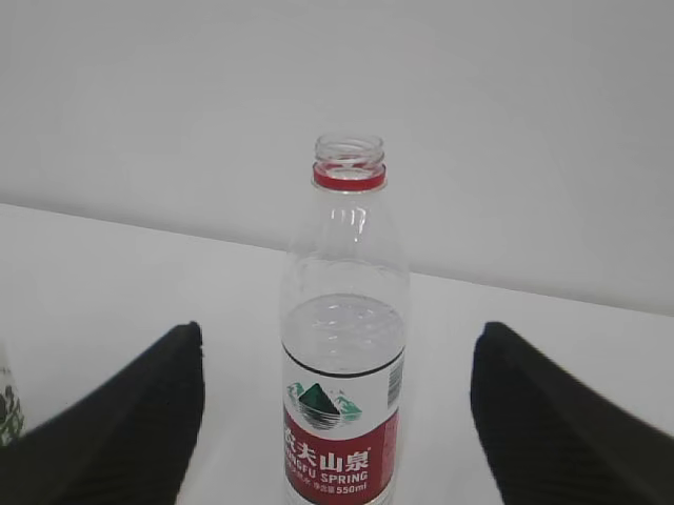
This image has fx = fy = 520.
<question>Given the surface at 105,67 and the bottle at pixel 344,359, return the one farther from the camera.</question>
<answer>surface at 105,67</answer>
